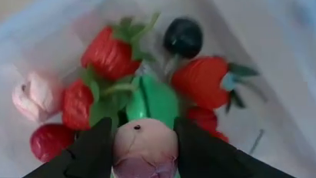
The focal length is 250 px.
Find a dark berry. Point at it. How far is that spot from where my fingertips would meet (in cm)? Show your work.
Where the fingertips would meet: pixel (148, 130), depth ≈ 11.0 cm
Dark berry: pixel (184, 35), depth ≈ 14.4 cm
Ahead = object depth - fingertip depth = 14.4 - 11.0 = 3.4 cm
Right of the fingertips ≈ 2.4 cm
Down from the fingertips ≈ -4.9 cm
Straight-line distance = √(ahead² + right² + down²) = √(3.4² + 2.4² + (-4.9)²) = 6.4 cm
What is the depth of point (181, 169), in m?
0.095
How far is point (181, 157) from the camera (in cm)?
9.5
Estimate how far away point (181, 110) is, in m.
0.151
